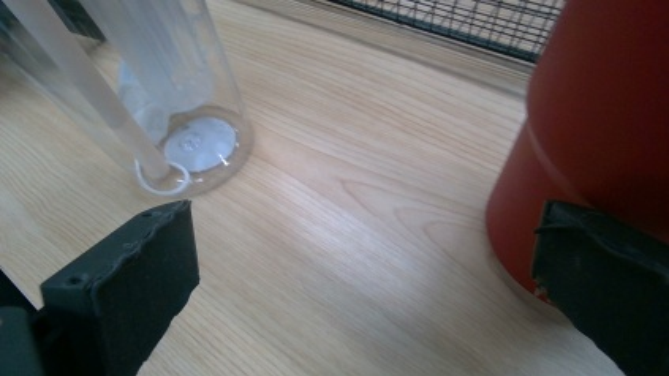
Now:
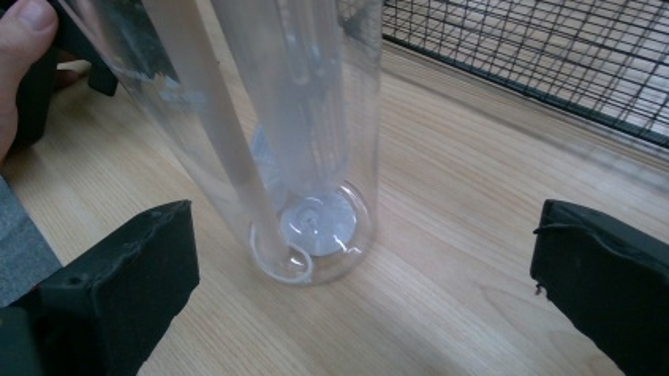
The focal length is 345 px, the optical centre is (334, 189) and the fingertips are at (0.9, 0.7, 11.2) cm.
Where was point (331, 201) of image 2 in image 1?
[213, 126]
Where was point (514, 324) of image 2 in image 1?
[367, 207]
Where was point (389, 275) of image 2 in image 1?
[261, 180]
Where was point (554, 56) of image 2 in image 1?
out of view
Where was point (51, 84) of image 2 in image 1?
out of view
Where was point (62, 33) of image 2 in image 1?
out of view
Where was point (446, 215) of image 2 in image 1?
[318, 128]
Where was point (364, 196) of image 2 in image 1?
[241, 118]
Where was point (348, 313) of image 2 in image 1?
[221, 215]
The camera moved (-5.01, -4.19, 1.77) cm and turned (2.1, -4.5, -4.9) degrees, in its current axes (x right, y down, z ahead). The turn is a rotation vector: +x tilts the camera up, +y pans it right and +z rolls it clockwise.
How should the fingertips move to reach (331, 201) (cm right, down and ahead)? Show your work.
Same point in image 1: (213, 126)
Lens distortion: small
With the camera's turn undone = (213, 126) rotated by (-2.1, 4.5, 4.9) degrees = (248, 132)
Parallax in x = 248 - 331 = -83 px
Pixels from centre = 248 - 334 = -86 px
Depth = (focal length × move right - pixels from centre × move ahead) / parallax = (345 × (-5.01) - (-86) × 1.77) / (-83) = (-1728.45 - (-152.22)) / (-83) = -1576.23 / (-83) = 19.0 cm
Right of the camera = (x - centre x) × depth / focal length = (331 - 334) × 19.0 / 345 = -0.2 cm
Down from the camera = (y - centre y) × depth / focal length = (201 - 189) × 19.0 / 345 = 0.7 cm
Offset = (right, down, depth) - fingertips = (-0.2, 0.7, 19.0) - (0.9, 0.7, 11.2) = (-1.1, 0.0, 7.8) cm
Would closing now pinch that exact spot? no
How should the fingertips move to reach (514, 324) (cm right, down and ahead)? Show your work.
Same point in image 1: (367, 207)
Lens distortion: small
With the camera's turn undone = (367, 207) rotated by (-2.1, 4.5, 4.9) degrees = (392, 224)
Parallax in x = 392 - 514 = -122 px
Pixels from centre = 392 - 334 = 58 px
Depth = (focal length × move right - pixels from centre × move ahead) / parallax = (345 × (-5.01) - 58 × 1.77) / (-122) = (-1728.45 - 102.66) / (-122) = -1831.11 / (-122) = 15.0 cm
Right of the camera = (x - centre x) × depth / focal length = (514 - 334) × 15.0 / 345 = 7.8 cm
Down from the camera = (y - centre y) × depth / focal length = (324 - 189) × 15.0 / 345 = 5.9 cm
Offset = (right, down, depth) - fingertips = (7.8, 5.9, 15.0) - (0.9, 0.7, 11.2) = (6.9, 5.2, 3.8) cm
Would closing now pinch that exact spot? no
